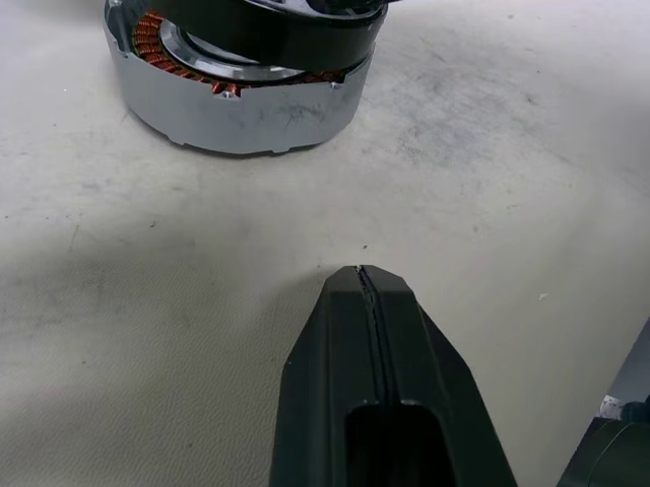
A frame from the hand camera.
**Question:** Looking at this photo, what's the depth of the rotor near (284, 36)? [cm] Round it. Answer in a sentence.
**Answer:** The camera is separated from the rotor near (284, 36) by 10 centimeters.

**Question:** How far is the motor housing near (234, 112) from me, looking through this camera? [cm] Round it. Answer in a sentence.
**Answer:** The estimated depth of the motor housing near (234, 112) from the camera is 11 centimeters.

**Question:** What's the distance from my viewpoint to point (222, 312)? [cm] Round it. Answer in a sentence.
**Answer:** Point (222, 312) appears at a camera distance of 10 centimeters.

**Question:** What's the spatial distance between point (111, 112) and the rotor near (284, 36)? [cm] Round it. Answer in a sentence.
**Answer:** The distance from point (111, 112) to the rotor near (284, 36) is 7 centimeters.

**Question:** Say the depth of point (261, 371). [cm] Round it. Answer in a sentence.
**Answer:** Point (261, 371) has a depth from the camera of 9 centimeters.

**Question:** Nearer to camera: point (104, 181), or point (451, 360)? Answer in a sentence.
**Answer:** From the camera's viewpoint, the closer of point (104, 181) and point (451, 360) is point (451, 360).

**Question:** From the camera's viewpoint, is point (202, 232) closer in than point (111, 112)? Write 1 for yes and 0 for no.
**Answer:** 1

